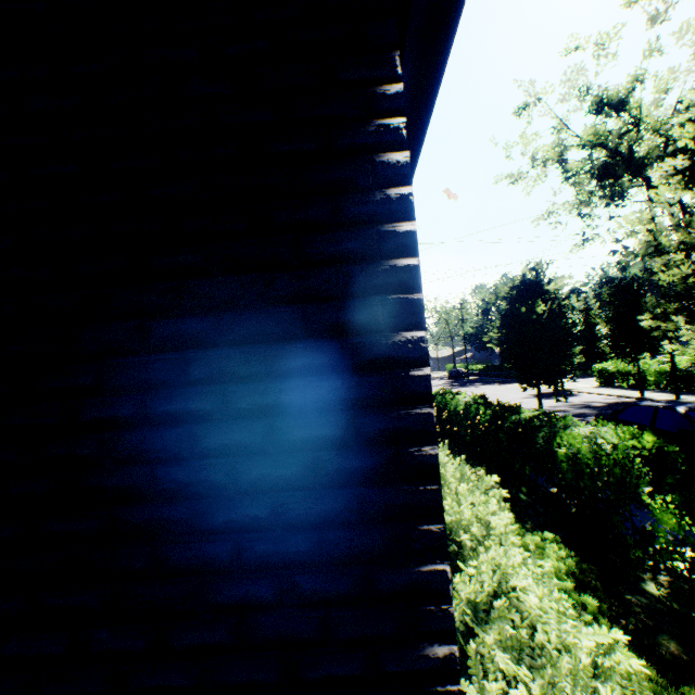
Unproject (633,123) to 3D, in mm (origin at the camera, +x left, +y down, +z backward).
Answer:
(-17485, -13703, -21234)

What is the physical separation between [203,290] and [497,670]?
2.09 meters

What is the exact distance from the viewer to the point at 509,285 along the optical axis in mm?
13719

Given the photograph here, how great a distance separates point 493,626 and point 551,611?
15.1 inches

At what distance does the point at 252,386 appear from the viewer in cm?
110

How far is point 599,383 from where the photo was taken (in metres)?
27.8

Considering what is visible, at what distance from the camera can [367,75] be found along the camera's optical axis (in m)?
1.15

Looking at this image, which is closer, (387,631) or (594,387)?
(387,631)

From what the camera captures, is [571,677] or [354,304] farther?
[571,677]

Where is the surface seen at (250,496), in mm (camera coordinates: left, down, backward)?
(302, 464, -1080)

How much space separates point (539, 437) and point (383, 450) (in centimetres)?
663

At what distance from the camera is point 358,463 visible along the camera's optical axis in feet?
3.53

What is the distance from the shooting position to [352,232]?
112 centimetres

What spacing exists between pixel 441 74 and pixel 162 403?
7.35 feet

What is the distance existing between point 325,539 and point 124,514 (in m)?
0.63

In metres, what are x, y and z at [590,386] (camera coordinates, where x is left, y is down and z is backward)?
(-19.80, 3.14, -28.34)

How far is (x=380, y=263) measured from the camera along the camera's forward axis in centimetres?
111

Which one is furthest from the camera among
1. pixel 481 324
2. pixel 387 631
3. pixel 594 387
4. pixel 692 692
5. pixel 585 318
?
pixel 481 324

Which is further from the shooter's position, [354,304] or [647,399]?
[647,399]

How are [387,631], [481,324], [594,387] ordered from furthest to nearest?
[481,324] → [594,387] → [387,631]

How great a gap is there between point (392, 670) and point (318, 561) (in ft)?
1.25

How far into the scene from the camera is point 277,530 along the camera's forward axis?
1.07 m

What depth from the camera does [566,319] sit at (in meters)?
11.5
